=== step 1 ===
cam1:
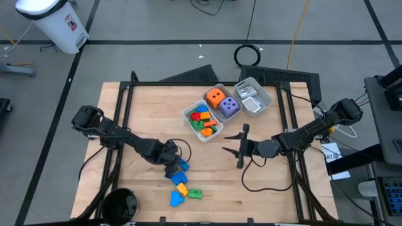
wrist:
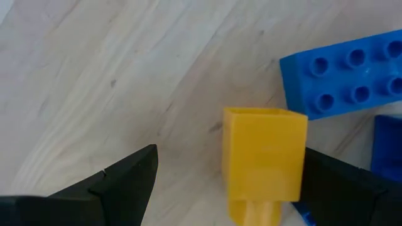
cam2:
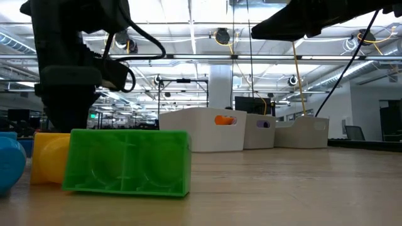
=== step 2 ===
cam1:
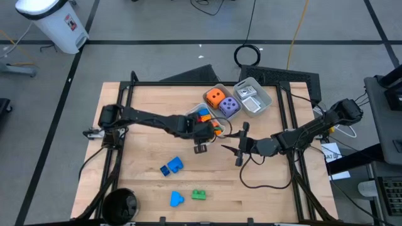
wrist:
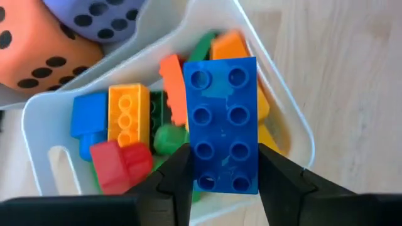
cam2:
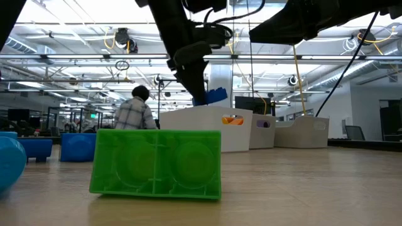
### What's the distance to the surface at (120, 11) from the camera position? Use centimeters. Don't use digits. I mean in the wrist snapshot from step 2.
Twenty centimetres.

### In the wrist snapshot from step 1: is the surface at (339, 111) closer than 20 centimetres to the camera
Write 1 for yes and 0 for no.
1

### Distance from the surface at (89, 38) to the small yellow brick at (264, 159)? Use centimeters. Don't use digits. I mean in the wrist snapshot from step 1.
Eleven centimetres.

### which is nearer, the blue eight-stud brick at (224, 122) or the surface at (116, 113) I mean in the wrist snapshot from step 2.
The blue eight-stud brick at (224, 122).

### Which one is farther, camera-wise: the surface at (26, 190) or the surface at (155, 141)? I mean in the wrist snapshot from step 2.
The surface at (26, 190).

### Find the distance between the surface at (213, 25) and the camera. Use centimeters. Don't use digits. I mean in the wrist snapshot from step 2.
Sixteen centimetres.

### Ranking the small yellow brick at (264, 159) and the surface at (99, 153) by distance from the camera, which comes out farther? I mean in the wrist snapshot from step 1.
The surface at (99, 153).

